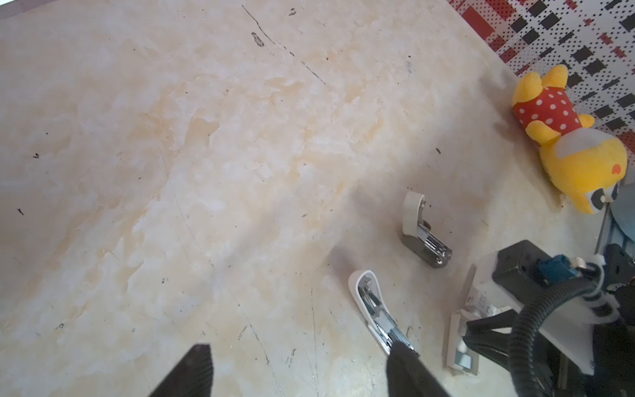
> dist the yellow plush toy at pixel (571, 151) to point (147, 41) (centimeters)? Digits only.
57.9
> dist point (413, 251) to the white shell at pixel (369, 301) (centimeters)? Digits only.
9.2
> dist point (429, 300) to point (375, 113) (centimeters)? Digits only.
23.1
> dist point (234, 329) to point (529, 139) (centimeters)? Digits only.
53.8
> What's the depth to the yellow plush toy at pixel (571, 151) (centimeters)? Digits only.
44.6
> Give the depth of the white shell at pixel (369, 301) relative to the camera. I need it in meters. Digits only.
0.305
